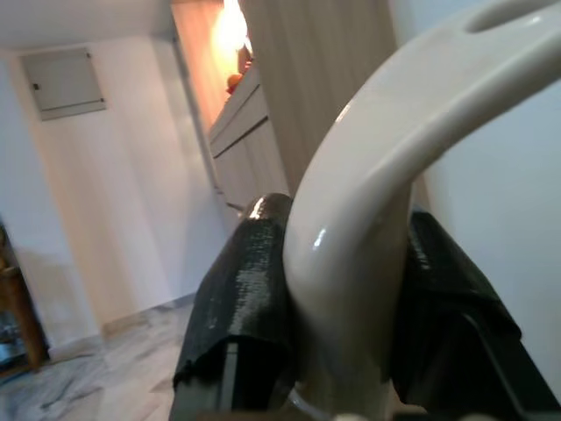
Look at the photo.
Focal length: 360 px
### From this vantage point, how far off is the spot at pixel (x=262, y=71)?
102.4 centimetres

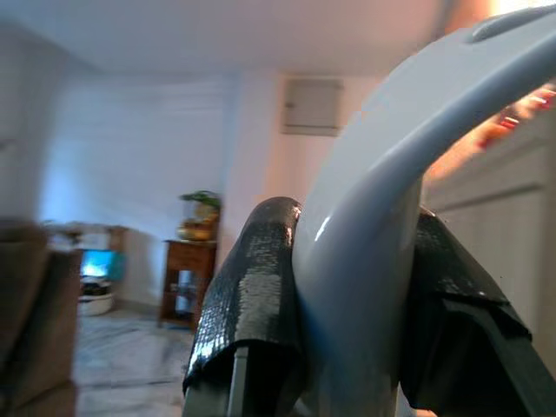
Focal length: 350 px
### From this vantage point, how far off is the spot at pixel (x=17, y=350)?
86.1 centimetres

